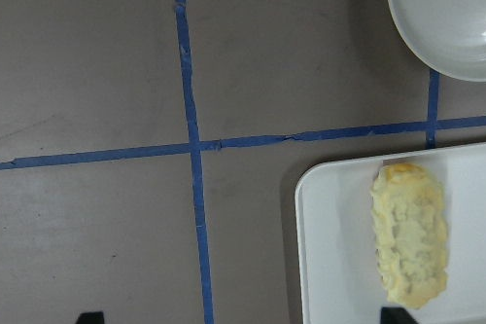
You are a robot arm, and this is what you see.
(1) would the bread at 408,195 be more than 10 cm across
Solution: Nope
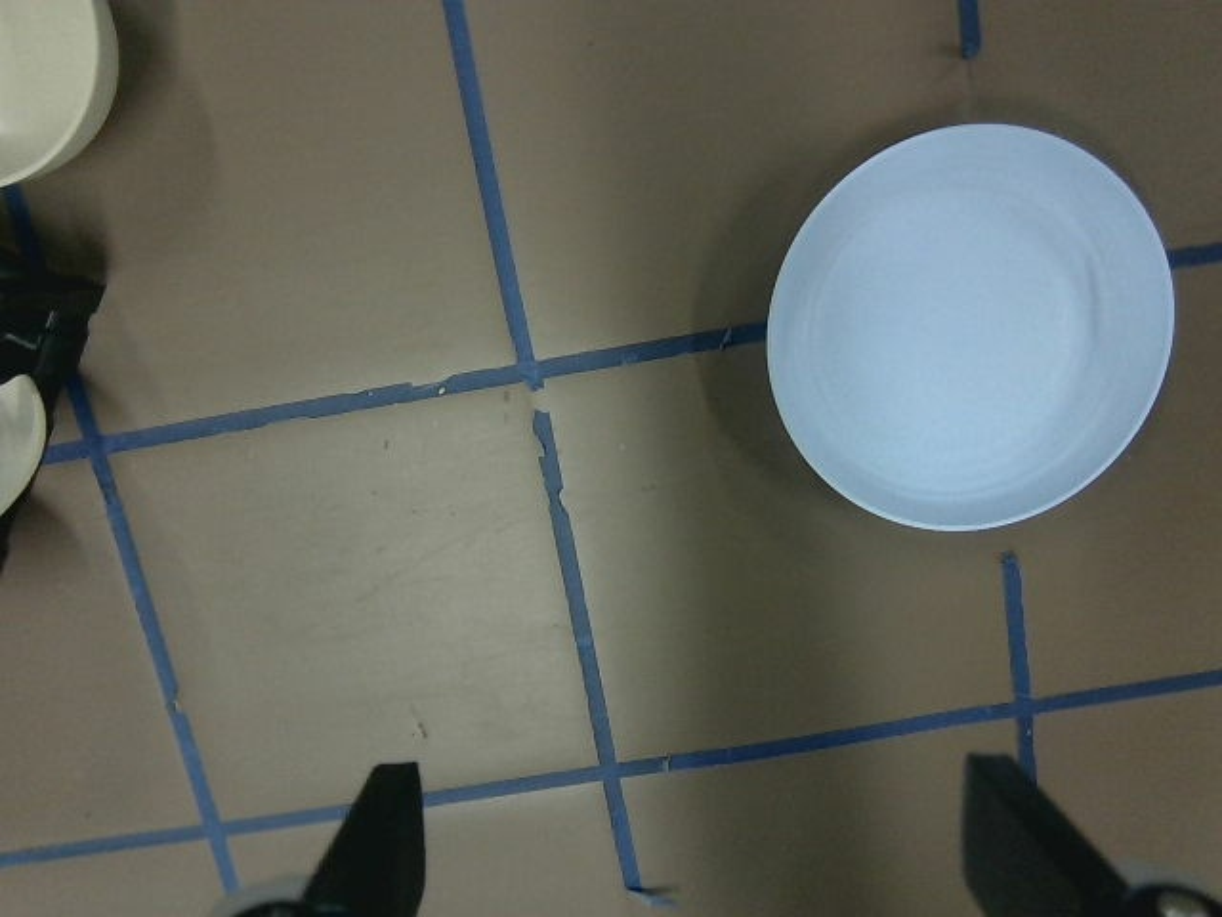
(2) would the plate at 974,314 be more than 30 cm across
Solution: Nope
